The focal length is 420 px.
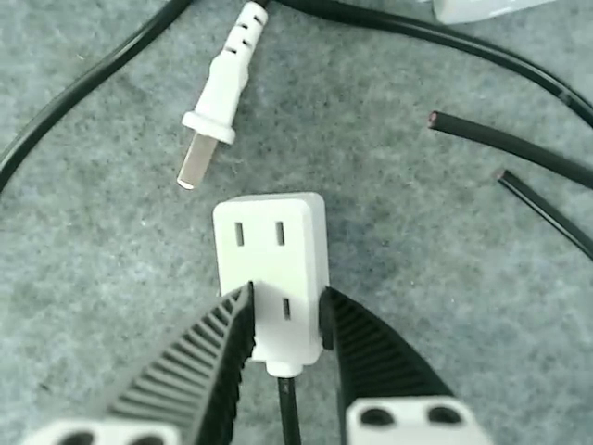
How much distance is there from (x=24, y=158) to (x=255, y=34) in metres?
0.070

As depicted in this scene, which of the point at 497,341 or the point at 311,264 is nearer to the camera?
the point at 311,264

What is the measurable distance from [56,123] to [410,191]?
9.8 cm

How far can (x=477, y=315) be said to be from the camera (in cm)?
13.1

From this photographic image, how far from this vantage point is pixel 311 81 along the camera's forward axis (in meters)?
0.113

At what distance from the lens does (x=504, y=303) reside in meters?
0.131

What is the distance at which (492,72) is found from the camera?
116 millimetres

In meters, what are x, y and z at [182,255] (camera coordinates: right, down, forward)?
(-0.030, 0.011, 0.121)

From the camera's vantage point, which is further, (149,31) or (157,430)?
(149,31)

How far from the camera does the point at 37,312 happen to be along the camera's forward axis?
12.2cm

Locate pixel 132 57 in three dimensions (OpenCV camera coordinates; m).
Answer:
(-0.040, -0.042, 0.110)

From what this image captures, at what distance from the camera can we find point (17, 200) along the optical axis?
116mm

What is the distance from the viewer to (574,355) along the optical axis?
0.136m

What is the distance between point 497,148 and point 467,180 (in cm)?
1.2

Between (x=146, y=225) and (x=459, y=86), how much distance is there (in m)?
0.095

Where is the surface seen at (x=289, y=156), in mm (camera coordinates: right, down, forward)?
(1, -17, 117)

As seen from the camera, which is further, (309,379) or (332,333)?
(309,379)

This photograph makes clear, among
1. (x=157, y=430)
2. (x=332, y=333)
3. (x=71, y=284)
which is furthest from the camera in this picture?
(x=71, y=284)

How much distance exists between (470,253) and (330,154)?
0.171ft

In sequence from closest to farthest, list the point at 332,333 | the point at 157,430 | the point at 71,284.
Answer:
the point at 157,430 → the point at 332,333 → the point at 71,284

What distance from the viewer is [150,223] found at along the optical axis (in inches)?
4.67

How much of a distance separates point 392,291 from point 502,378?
4.8 centimetres

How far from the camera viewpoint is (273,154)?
4.58 inches
